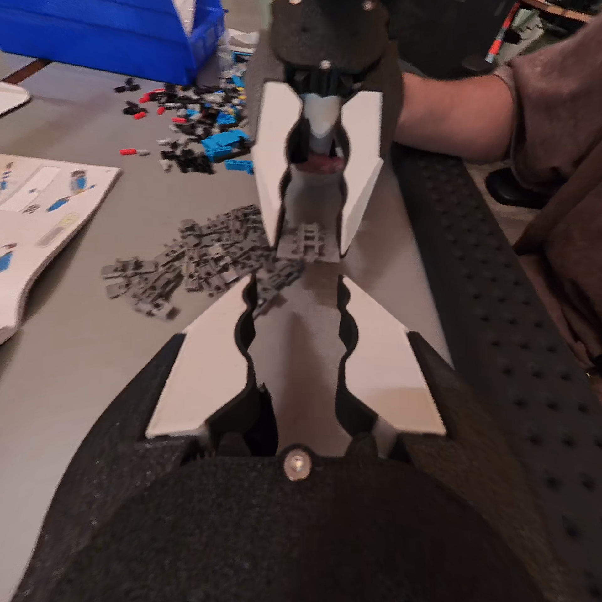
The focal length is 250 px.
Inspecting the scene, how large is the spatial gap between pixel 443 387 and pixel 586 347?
32.4 cm

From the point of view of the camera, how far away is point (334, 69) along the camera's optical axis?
0.154 meters

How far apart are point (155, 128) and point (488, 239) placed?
0.409 metres

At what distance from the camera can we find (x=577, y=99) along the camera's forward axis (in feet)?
0.872

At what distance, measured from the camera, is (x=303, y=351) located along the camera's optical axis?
19.0 centimetres

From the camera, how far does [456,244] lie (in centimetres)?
24.8

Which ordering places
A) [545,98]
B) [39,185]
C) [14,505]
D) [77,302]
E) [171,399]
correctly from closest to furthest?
1. [171,399]
2. [14,505]
3. [77,302]
4. [39,185]
5. [545,98]

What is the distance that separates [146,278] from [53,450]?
11.8 centimetres

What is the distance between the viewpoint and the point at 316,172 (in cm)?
24.2

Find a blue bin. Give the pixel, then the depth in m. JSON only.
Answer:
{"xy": [107, 35], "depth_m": 0.337}

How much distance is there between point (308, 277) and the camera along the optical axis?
0.228 meters

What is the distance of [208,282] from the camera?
8.11 inches

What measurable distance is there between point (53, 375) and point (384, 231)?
11.77 inches

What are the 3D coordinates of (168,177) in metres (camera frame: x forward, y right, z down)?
(0.272, -0.143, -0.133)

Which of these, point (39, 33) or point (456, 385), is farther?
point (39, 33)

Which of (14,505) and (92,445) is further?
(14,505)

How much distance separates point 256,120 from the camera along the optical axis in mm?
158

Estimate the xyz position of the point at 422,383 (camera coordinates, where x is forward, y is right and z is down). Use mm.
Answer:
(73, 35, 24)
